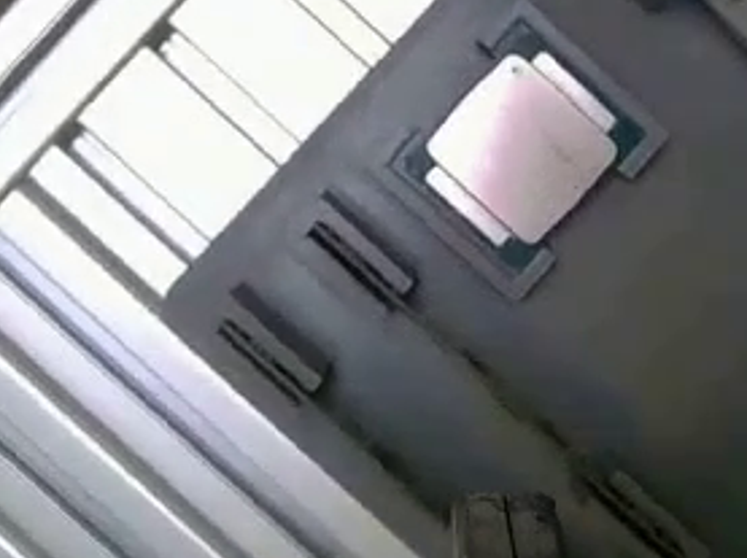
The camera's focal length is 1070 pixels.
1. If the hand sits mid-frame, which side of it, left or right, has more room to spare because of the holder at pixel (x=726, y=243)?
Left
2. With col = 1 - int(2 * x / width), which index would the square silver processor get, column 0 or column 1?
Column 0
